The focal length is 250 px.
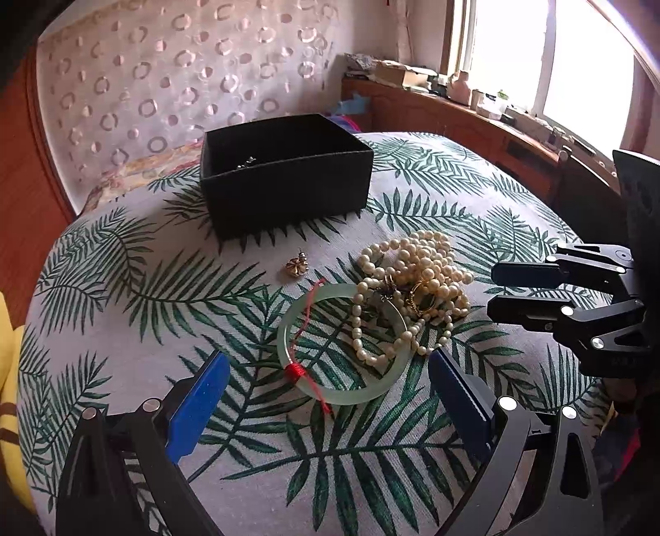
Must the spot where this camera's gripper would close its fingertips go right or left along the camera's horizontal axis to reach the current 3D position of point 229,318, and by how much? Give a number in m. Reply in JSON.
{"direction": "left", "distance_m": 0.059}

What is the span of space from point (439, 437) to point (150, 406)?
12.7 centimetres

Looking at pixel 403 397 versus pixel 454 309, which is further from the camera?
pixel 454 309

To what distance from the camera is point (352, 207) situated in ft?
0.677

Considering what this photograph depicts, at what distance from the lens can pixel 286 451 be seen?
9.7 cm

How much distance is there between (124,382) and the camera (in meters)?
0.106

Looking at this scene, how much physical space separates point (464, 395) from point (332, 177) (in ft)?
0.530

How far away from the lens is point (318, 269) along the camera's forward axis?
0.169 m

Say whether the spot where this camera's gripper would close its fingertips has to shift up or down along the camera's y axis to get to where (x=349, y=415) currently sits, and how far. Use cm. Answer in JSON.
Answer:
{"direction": "down", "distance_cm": 3.0}

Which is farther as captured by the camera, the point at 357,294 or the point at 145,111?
the point at 145,111

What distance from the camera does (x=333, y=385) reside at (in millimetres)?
120

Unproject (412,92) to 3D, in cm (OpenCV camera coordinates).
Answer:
(53.0, -120.1, 122.6)

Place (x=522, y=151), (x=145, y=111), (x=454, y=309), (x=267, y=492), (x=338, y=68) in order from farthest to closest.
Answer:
(x=338, y=68)
(x=145, y=111)
(x=522, y=151)
(x=454, y=309)
(x=267, y=492)

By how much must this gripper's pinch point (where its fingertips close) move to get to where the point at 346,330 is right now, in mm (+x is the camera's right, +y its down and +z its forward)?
(10, -7, 10)

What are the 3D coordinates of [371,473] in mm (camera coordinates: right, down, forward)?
(19, 89, 91)

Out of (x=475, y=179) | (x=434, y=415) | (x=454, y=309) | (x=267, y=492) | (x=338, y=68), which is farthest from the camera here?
(x=338, y=68)

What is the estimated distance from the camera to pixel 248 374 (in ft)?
0.397

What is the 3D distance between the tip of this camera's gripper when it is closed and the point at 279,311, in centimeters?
3.7

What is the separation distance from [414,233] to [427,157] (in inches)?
7.99

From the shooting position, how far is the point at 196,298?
14.9 cm

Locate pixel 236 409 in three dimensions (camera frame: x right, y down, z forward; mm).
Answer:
(-46, 64, 109)

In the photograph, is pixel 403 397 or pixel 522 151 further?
pixel 522 151

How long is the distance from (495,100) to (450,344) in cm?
177.1

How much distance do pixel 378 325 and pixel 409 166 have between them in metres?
0.233

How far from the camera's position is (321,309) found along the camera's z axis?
14.9 centimetres

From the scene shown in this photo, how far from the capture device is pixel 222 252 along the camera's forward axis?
0.176 meters

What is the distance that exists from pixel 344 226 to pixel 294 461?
16.7 centimetres
